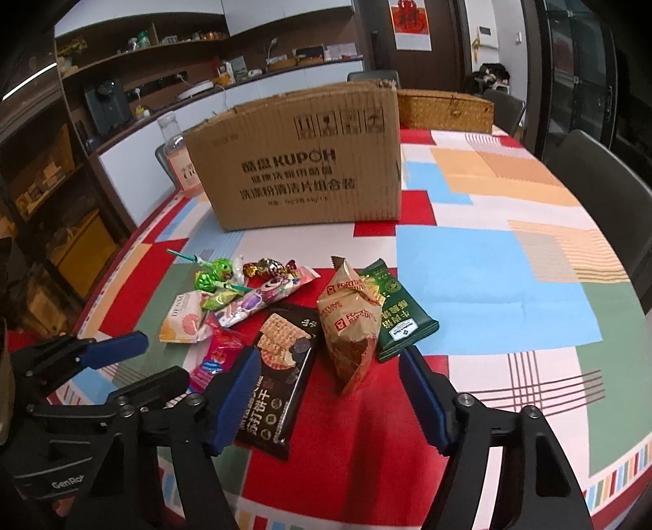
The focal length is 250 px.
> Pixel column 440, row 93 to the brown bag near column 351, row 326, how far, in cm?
About 69cm.
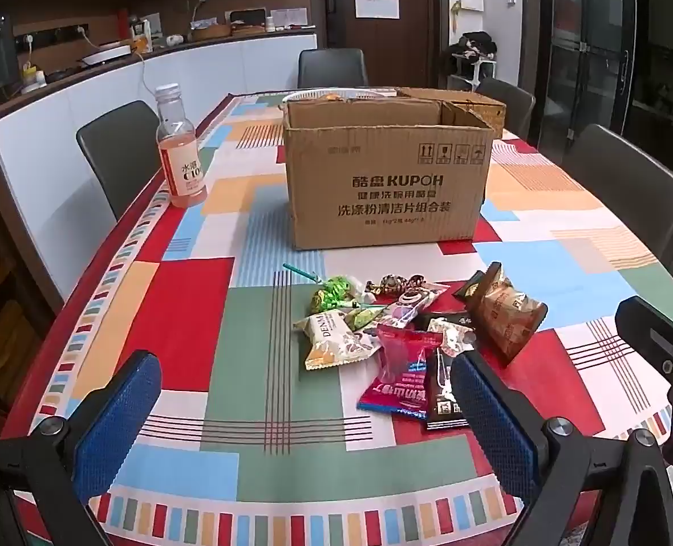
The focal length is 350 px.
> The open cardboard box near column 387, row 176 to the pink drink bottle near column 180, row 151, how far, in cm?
About 31cm.
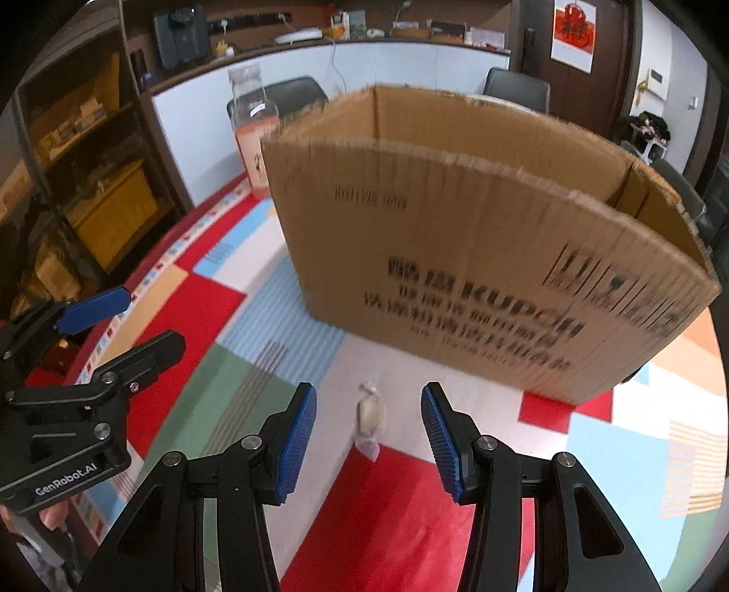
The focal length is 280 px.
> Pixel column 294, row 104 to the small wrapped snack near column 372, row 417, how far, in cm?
About 91cm.
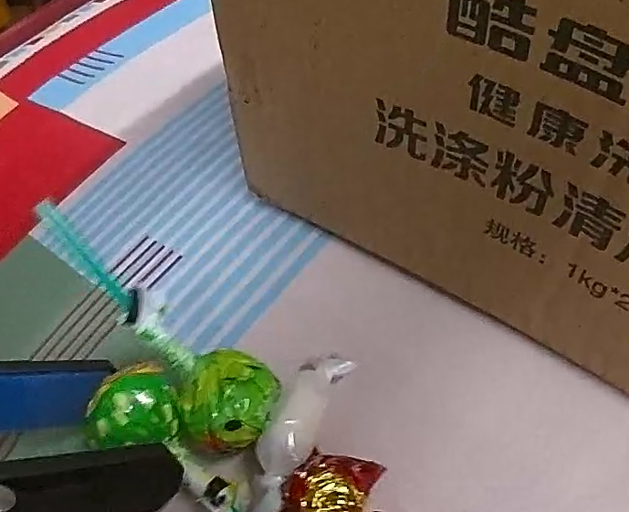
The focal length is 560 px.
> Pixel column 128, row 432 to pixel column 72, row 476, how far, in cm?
About 2cm.
